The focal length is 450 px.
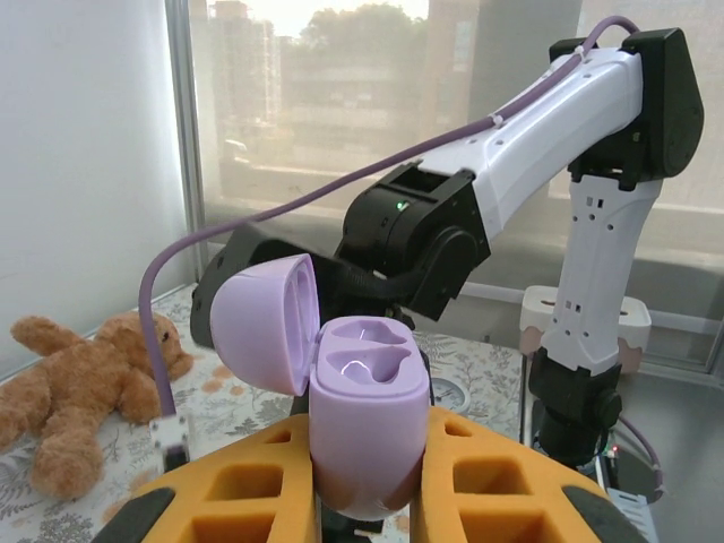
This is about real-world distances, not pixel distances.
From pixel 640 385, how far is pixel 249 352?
2.560 ft

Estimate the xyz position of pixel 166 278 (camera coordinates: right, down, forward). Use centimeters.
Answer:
(-42.6, 1.6, 99.3)

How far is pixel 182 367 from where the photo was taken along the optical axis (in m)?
0.670

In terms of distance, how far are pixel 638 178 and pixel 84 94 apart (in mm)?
821

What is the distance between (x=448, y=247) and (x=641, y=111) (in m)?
0.216

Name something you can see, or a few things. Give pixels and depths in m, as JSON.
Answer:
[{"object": "lilac charging case", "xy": [368, 420], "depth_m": 0.066}]

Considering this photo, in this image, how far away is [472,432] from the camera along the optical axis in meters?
0.079

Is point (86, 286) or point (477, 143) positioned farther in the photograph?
point (86, 286)

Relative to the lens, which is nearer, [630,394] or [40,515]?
[40,515]

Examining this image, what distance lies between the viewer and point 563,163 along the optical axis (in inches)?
12.31

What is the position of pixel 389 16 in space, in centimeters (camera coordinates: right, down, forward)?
(5.7, -45.1, 78.0)

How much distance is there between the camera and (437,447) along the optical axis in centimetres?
7.4

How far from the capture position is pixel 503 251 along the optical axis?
84.8 centimetres

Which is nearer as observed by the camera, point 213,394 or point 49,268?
point 213,394

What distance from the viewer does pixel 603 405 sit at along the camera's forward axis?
18.21 inches

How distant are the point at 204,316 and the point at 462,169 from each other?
0.175 metres

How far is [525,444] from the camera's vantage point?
0.558 meters

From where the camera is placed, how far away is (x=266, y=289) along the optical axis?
73mm
